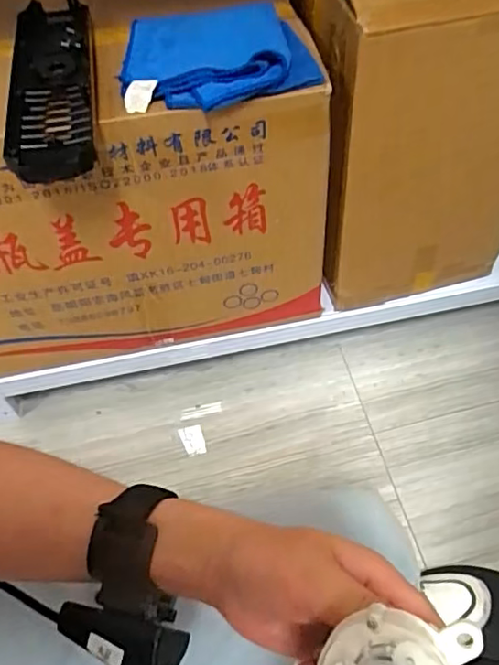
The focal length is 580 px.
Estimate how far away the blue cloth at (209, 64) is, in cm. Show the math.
Opposite edges: (120, 91), (319, 63)
True size ~ 25.9 cm
Apparent size = sqrt((319 - 120)**2 + (91 - 63)**2) = 201 px
Distance = focal length * true size / apparent size = 580 * 25.9 / 201 = 74.7 cm
